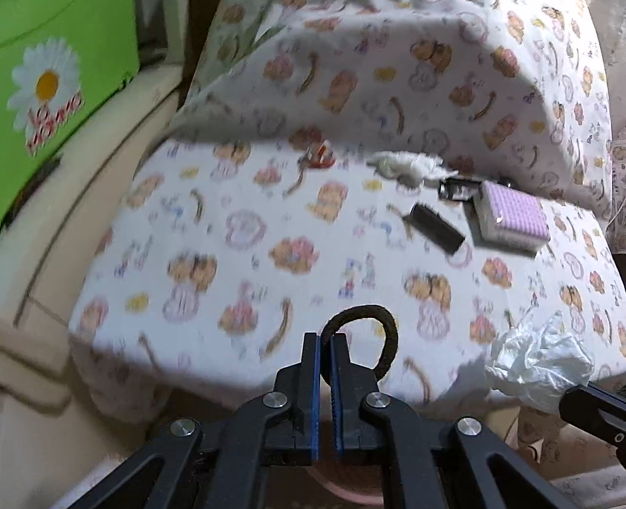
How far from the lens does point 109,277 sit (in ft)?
0.609

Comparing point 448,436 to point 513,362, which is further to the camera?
point 513,362

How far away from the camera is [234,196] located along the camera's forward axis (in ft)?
0.782

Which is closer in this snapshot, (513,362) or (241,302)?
(513,362)

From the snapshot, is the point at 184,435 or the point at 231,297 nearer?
the point at 184,435

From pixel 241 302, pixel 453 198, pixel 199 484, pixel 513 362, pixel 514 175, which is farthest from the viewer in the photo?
pixel 514 175

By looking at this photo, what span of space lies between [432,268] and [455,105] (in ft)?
0.526

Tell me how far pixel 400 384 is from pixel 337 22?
27.6 cm

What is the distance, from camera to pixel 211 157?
26.4cm

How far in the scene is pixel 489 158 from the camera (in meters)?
0.271

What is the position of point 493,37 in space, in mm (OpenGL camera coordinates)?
(158, 195, -173)

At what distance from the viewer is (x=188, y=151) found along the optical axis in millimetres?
264

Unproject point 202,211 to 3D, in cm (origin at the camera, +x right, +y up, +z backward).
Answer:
(-8.9, 3.5, -22.7)

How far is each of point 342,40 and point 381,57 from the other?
0.036 metres

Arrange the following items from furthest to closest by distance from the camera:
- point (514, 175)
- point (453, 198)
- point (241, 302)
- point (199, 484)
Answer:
point (514, 175), point (453, 198), point (241, 302), point (199, 484)

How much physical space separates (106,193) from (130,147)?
7.4 cm

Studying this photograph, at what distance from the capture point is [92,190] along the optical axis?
0.864 ft

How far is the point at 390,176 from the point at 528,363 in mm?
204

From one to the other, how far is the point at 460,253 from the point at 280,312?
0.497ft

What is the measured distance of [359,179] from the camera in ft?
0.858

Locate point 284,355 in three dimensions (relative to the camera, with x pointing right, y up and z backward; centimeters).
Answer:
(-1.7, -6.0, -16.8)

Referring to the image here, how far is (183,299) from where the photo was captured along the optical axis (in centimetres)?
18.3

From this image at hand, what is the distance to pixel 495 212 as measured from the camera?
0.708 ft
